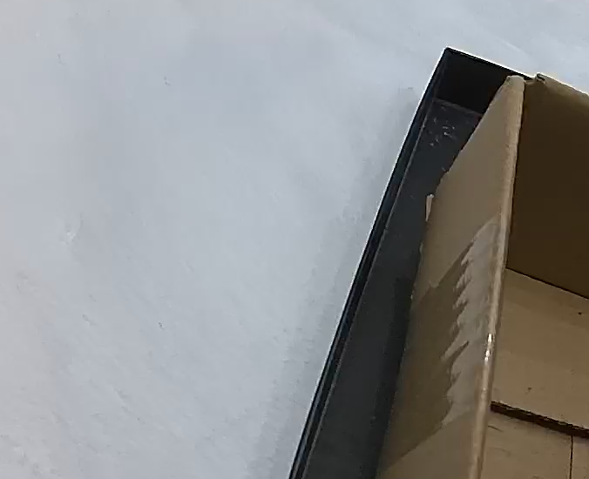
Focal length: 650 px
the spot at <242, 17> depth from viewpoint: 0.390 metres
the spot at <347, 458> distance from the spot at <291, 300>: 0.072 metres
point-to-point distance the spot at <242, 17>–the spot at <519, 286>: 0.245 metres
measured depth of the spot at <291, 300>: 0.262 metres
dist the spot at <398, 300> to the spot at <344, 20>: 0.219 metres
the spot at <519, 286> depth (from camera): 0.248 metres
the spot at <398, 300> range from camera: 0.258 metres
